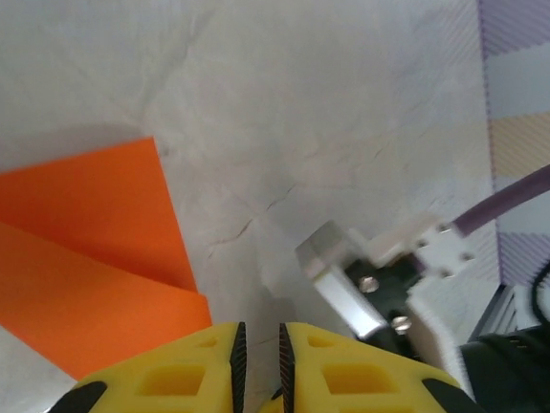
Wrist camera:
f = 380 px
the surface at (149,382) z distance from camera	6.6 cm
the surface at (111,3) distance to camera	13.2 cm
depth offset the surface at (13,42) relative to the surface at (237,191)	-6.9 cm
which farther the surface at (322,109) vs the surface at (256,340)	the surface at (322,109)
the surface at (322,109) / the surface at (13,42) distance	16.2 cm
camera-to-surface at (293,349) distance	7.3 cm
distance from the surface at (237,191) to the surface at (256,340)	7.6 cm
